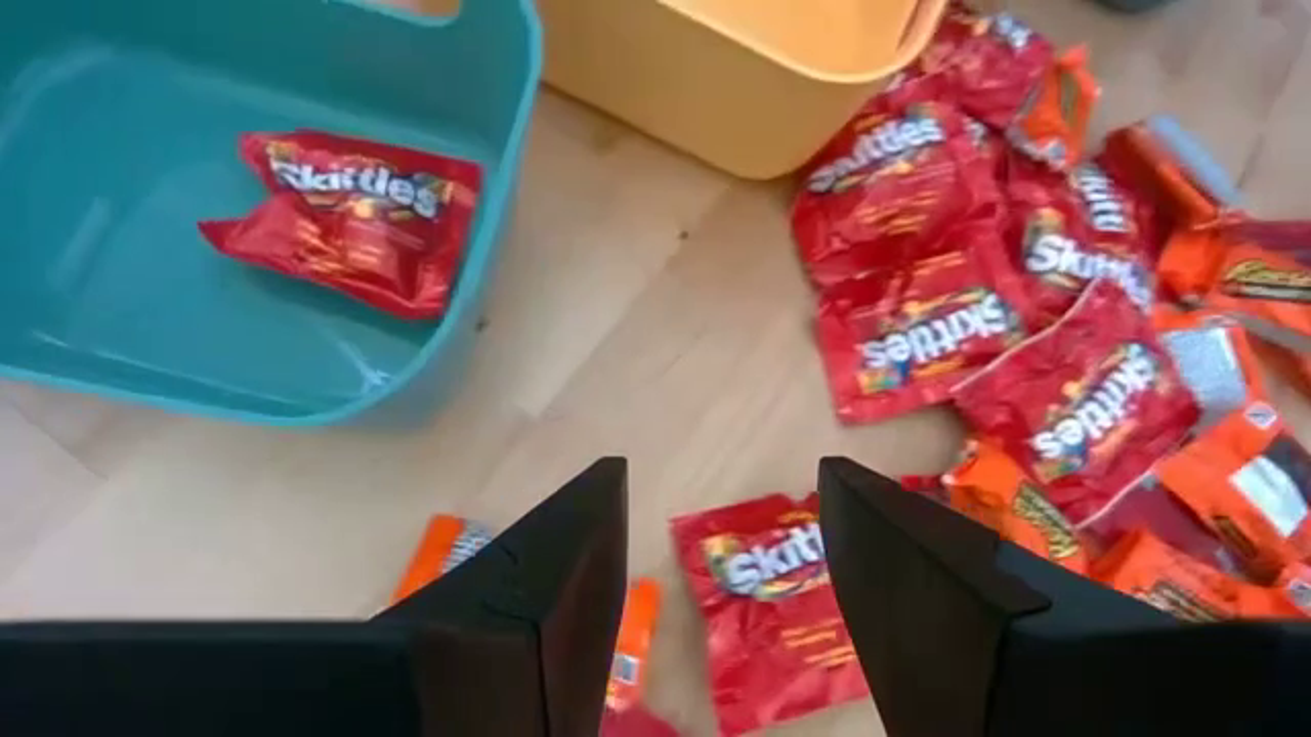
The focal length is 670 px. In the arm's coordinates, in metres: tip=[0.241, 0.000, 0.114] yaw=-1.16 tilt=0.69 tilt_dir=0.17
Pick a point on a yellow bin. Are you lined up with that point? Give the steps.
Yellow bin: pixel (740, 78)
Going straight down, the gripper lands at: (623, 543)
Error right in the image ≈ 0.025 m
Error up in the image ≈ 0.137 m
Image right, in the arm's axes = (cos(yaw), sin(yaw)) = (cos(-1.16), sin(-1.16)) = (0.399, -0.917)
Image up, in the arm's axes = (-sin(yaw), cos(yaw)) = (0.917, 0.399)
Move = error right × image right + error up × image up = 0.025 × (0.399, -0.917) + 0.137 × (0.917, 0.399) = (0.136, 0.032) m
New position = tip + move = (0.241, 0.000) + (0.136, 0.032) = (0.377, 0.032) m
Length of the move = √(0.136² + 0.032²) = 0.140 m
Lined up (within 0.02 m)? 0.140 ≥ 0.02, so no
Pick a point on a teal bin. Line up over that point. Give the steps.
Teal bin: pixel (144, 320)
Going straight down, the gripper lands at: (623, 543)
Error right in the image ≈ -0.163 m
Error up in the image ≈ 0.070 m
Image right, in the arm's axes = (cos(yaw), sin(yaw)) = (cos(-1.16), sin(-1.16)) = (0.399, -0.917)
Image up, in the arm's axes = (-sin(yaw), cos(yaw)) = (0.917, 0.399)
Move = error right × image right + error up × image up = -0.163 × (0.399, -0.917) + 0.070 × (0.917, 0.399) = (-0.001, 0.177) m
New position = tip + move = (0.241, 0.000) + (-0.001, 0.177) = (0.240, 0.177) m
Length of the move = √((-0.001)² + 0.177²) = 0.177 m
Lined up before the move (within 0.02 m)? 0.177 ≥ 0.02, so no
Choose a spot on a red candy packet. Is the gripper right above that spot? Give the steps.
Red candy packet: pixel (361, 226)
Going straight down, the gripper lands at: (623, 543)
Error right in the image ≈ -0.093 m
Error up in the image ≈ 0.102 m
Image right, in the arm's axes = (cos(yaw), sin(yaw)) = (cos(-1.16), sin(-1.16)) = (0.399, -0.917)
Image up, in the arm's axes = (-sin(yaw), cos(yaw)) = (0.917, 0.399)
Move = error right × image right + error up × image up = -0.093 × (0.399, -0.917) + 0.102 × (0.917, 0.399) = (0.056, 0.126) m
New position = tip + move = (0.241, 0.000) + (0.056, 0.126) = (0.297, 0.126) m
Length of the move = √(0.056² + 0.126²) = 0.138 m
Lined up (within 0.02 m)? 0.138 ≥ 0.02, so no
